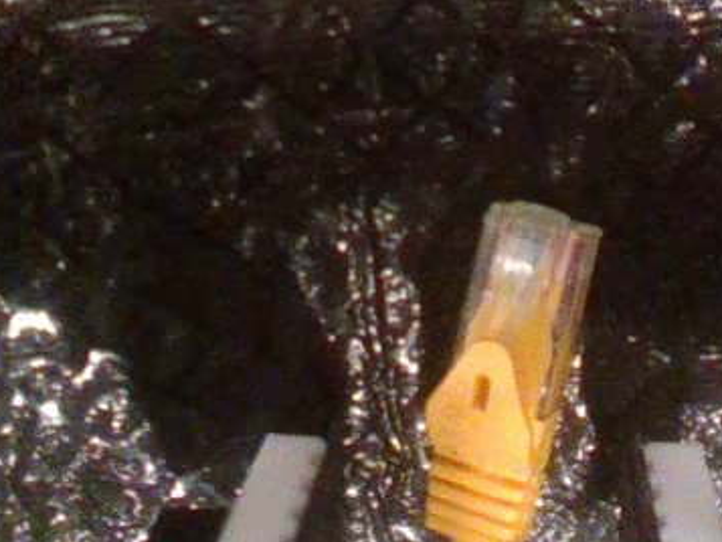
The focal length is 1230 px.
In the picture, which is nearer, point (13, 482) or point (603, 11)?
point (603, 11)

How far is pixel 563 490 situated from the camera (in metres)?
0.15

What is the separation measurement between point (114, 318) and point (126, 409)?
1.2 cm

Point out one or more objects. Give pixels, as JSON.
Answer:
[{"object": "long thin yellow-orange network cable", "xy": [482, 490]}, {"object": "clear plastic plug", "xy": [522, 272]}]

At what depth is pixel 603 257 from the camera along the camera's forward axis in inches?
5.21

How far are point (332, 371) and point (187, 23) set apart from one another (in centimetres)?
4.2

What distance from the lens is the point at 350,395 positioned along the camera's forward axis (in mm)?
141

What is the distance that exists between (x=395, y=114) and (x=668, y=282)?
3.6 centimetres

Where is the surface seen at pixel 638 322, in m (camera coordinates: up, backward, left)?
(-0.006, -0.137, -0.031)

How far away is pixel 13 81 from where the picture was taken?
0.12 metres

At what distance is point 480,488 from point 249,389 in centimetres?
2.8

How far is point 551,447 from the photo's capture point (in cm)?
14.5

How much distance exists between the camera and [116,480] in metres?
0.14

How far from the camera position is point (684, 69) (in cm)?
12.1

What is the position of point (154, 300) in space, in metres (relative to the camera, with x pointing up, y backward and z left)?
(-0.003, -0.134, 0.022)

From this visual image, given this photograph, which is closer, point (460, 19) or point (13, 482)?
point (460, 19)

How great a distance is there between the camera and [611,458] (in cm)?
14.6
